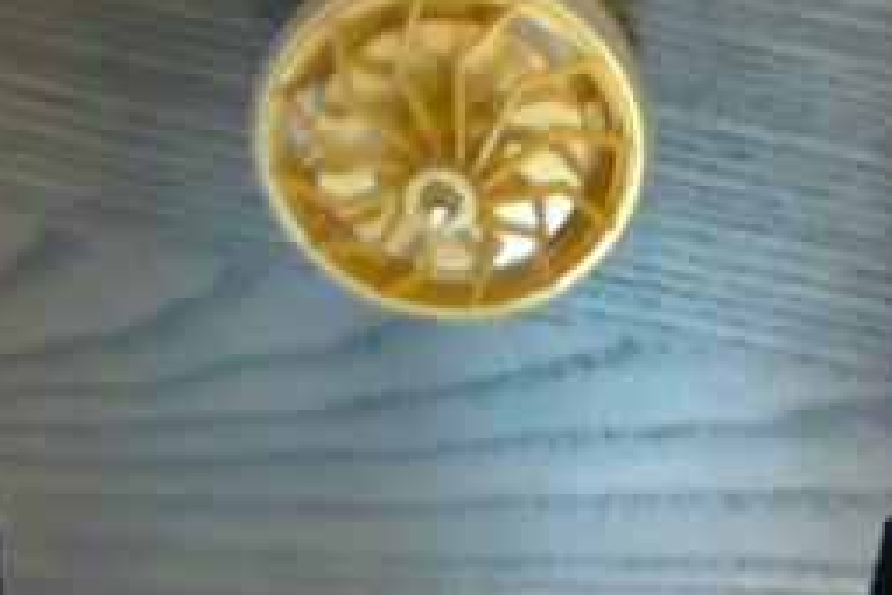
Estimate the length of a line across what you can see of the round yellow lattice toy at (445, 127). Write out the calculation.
Real size ≈ 5.0 cm
Edges: (271, 196), (632, 54)
Apparent size = √((632 - 271)² + (196 - 54)²) = 388 px
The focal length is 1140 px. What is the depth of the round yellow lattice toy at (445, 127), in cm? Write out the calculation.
Distance from the camera = focal length · real size / apparent size = 1140 · 5.0 / 388 = 14.7 cm
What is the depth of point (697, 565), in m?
0.201
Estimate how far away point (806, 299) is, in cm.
17.6
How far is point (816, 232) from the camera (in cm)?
17.1
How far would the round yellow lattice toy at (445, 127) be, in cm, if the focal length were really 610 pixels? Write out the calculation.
Distance from the camera = focal length · real size / apparent size = 610 · 5.0 / 388 = 7.9 cm
